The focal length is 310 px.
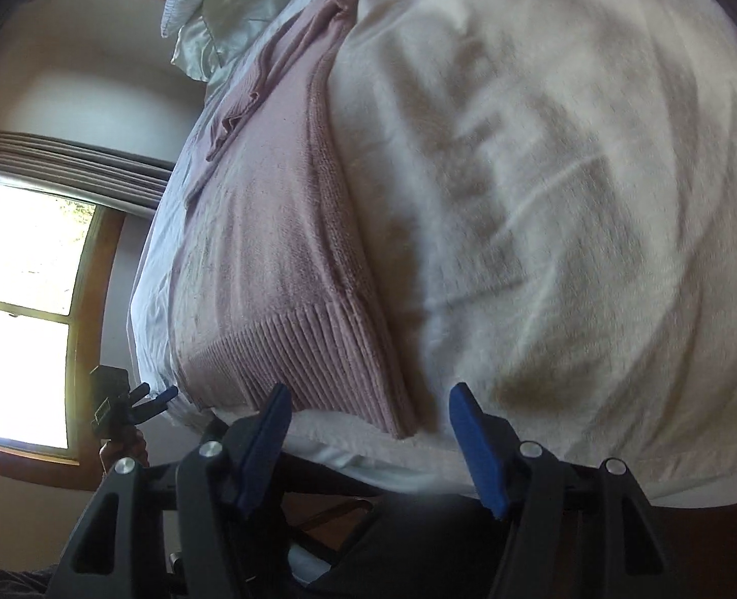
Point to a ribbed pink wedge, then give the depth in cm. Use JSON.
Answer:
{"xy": [317, 355], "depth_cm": 18.5}

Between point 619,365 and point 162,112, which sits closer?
point 619,365

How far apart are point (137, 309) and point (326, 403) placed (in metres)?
0.76

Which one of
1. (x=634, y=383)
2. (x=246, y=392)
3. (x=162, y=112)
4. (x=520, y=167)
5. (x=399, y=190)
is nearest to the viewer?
(x=634, y=383)

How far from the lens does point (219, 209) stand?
323 millimetres

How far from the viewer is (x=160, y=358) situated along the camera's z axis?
20.05 inches

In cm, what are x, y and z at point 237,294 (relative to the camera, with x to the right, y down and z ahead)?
(-10.7, -0.5, 23.9)

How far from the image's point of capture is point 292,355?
20.0cm

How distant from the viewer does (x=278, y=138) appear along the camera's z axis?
21.9 centimetres

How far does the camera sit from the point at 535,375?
0.11m

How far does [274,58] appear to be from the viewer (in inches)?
12.71

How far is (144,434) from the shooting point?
107.7cm

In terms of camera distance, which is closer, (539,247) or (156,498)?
(156,498)

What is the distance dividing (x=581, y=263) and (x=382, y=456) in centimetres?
16.6

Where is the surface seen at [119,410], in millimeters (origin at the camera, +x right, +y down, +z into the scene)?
(-379, 163, 338)

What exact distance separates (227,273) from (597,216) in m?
0.27

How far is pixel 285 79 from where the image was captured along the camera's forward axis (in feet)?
0.93

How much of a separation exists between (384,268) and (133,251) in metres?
1.69
